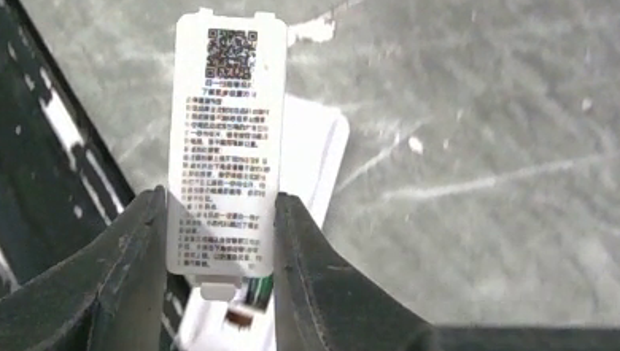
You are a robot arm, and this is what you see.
(1) How far away from the viewer does pixel (595, 146) sit, in centimetres? Roughly is fine.
Solution: 37
(2) Kindly provide the distance between pixel (69, 189) and pixel (485, 34). Give it in centimetres. Roughly is fine.
Solution: 24
(3) Pixel (420, 8) nearer to the lens than pixel (369, 326)? Answer yes or no.
Solution: No
